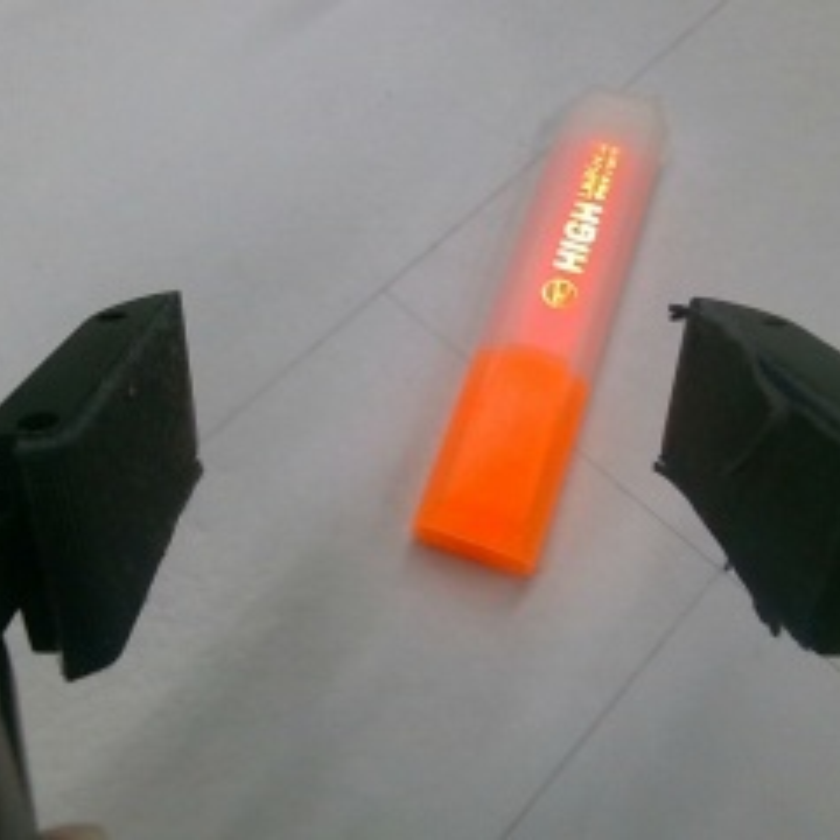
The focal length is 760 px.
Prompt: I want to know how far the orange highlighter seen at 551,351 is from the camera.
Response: About 151 millimetres from the camera.

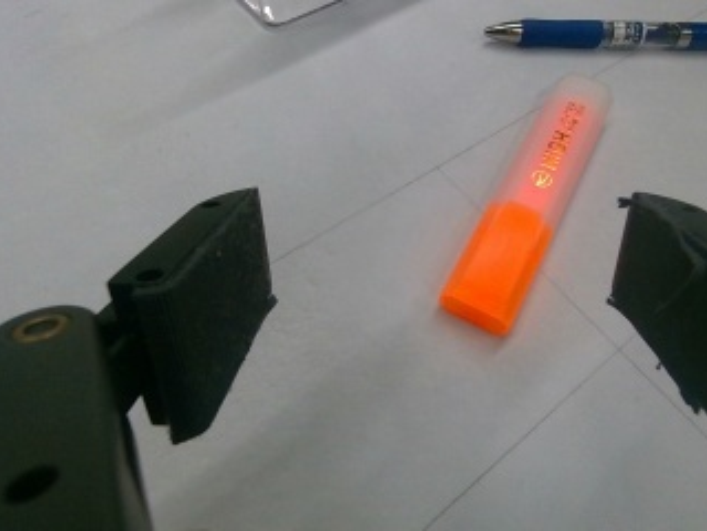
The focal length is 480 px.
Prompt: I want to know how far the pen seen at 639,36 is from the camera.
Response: About 224 millimetres from the camera.

